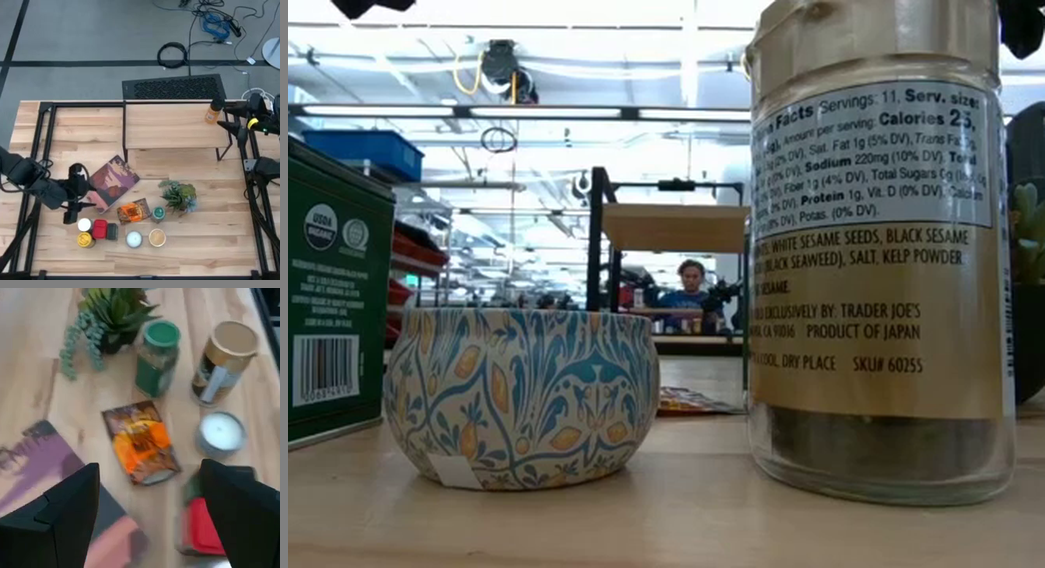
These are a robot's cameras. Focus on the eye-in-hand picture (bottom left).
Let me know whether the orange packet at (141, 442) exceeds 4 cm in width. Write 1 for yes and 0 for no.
1
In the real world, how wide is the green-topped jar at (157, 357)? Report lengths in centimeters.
5.1 cm.
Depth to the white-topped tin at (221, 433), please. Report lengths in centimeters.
33.2 cm.
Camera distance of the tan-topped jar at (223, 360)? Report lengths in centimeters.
29.7 cm.
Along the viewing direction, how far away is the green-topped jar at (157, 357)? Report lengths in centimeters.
31.0 cm.
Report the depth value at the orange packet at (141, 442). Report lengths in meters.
0.338 m.
